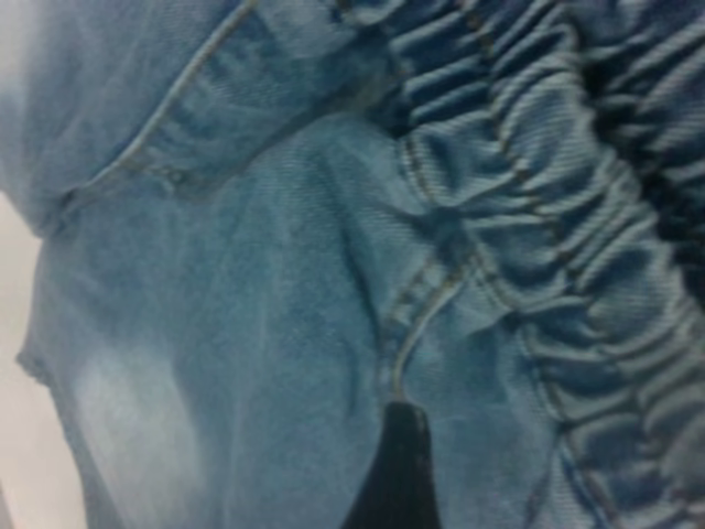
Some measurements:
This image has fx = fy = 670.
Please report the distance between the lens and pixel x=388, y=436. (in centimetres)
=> Around 11.0cm.
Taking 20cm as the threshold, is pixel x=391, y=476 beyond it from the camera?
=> Nope.
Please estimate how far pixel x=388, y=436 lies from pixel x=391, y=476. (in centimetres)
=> Around 1.3cm.
